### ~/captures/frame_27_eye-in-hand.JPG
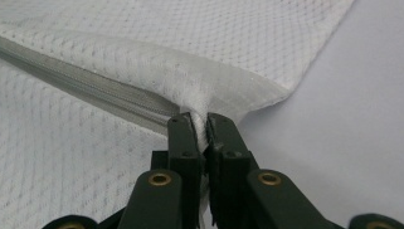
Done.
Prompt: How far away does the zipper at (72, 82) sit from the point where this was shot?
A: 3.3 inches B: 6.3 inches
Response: B

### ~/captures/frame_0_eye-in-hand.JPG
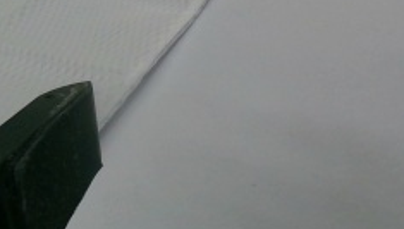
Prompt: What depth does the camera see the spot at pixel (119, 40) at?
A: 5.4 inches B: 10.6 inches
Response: B

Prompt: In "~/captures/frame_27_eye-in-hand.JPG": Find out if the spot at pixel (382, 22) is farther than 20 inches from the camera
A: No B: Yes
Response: A

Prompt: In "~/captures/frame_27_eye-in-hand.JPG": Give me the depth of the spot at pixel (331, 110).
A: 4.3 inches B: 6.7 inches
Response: B

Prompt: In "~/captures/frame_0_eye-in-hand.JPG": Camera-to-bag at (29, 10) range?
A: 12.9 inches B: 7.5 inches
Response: A

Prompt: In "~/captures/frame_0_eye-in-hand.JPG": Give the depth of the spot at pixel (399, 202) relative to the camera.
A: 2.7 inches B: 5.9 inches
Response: B

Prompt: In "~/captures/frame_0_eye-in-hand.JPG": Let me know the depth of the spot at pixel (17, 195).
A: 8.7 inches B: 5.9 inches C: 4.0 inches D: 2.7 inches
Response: D

